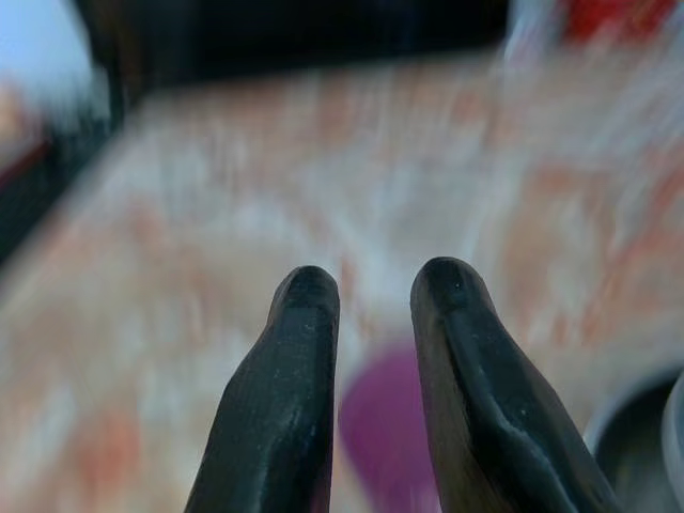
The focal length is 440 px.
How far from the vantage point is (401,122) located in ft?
1.96

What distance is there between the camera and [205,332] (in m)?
0.32

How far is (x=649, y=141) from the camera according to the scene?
0.47 meters

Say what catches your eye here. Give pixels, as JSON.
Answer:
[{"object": "cup", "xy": [387, 429]}]

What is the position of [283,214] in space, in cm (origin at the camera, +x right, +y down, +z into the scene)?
(-6.1, -4.2, 43.9)

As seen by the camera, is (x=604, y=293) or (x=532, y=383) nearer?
(x=532, y=383)

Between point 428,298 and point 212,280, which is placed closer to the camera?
point 428,298

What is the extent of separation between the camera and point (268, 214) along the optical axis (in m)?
0.44

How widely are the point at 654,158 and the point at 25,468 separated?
57.9cm

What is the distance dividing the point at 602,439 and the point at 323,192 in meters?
0.33

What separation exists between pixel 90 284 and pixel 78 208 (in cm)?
17.3

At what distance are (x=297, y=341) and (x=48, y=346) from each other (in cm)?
34.0

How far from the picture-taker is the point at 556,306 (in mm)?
298

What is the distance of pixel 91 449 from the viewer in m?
0.25

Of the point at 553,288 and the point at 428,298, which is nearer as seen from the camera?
the point at 428,298

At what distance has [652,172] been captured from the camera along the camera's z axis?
42.0cm

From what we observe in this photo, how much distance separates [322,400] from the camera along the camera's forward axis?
61 millimetres

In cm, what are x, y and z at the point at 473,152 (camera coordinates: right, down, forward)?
(14.9, -11.8, 49.7)
